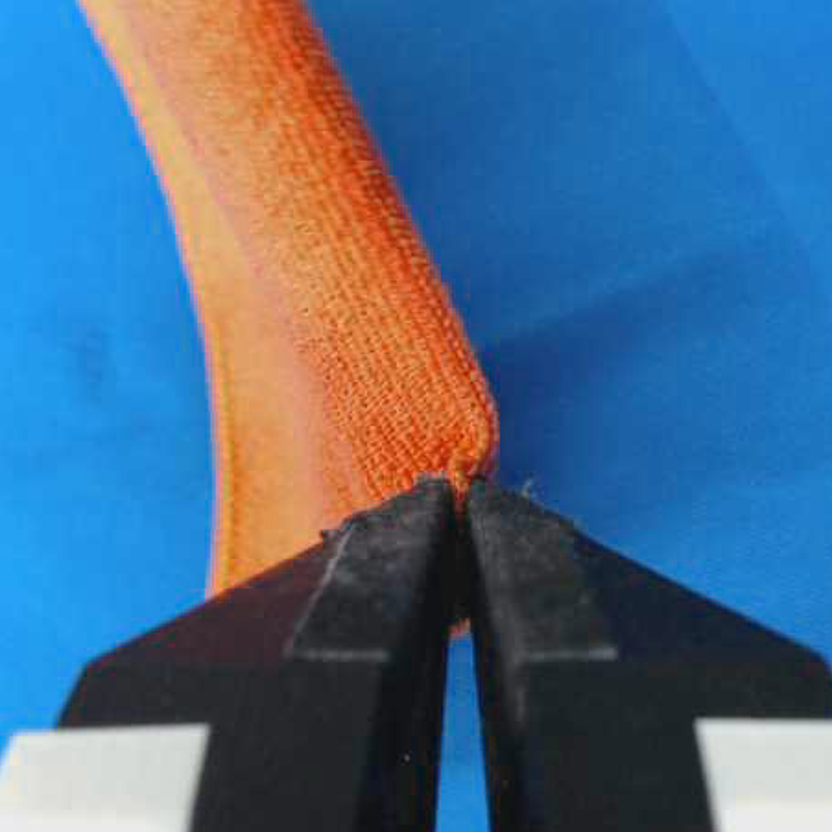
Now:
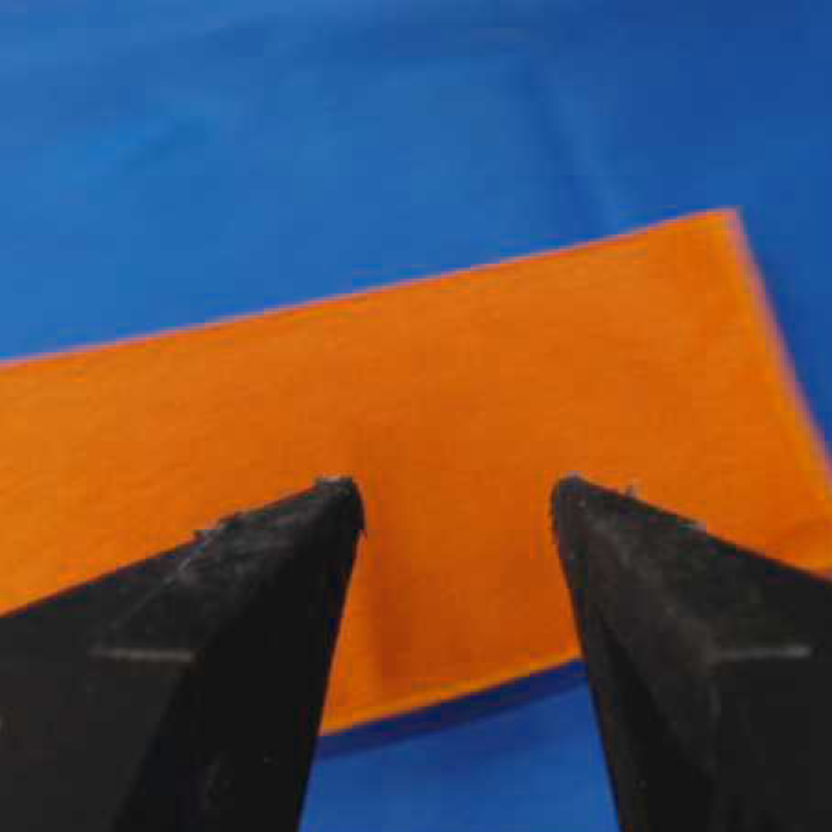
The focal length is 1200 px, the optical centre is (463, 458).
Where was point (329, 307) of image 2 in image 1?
out of view
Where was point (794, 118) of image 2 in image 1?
out of view
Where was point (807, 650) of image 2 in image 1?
on the gripper
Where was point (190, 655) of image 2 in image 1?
on the gripper
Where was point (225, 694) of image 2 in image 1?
on the gripper
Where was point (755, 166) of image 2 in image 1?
out of view
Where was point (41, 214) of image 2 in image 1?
out of view
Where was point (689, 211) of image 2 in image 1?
out of view
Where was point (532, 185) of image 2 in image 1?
out of view
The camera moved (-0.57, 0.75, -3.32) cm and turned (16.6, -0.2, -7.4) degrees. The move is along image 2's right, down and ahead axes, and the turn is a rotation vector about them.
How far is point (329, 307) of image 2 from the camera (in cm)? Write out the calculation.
Same point in image 1: out of view, so can't triangulate
Estimated depth: about 41.3 cm
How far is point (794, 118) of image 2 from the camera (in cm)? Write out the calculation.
Same point in image 1: out of view, so can't triangulate
Estimated depth: about 46.9 cm
